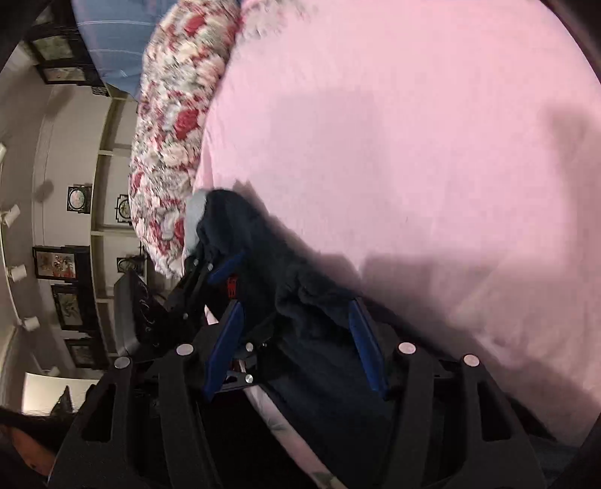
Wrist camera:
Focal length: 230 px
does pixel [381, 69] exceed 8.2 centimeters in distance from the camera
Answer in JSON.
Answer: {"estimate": true}
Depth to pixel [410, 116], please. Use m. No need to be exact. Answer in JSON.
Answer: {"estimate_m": 0.12}
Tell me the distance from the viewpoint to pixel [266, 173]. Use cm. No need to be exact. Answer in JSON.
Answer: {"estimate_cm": 25}
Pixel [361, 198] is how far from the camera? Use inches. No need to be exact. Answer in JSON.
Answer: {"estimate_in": 6}
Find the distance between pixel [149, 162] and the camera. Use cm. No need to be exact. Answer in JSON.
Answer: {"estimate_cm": 46}
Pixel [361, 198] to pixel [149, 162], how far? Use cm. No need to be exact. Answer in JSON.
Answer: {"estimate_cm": 54}
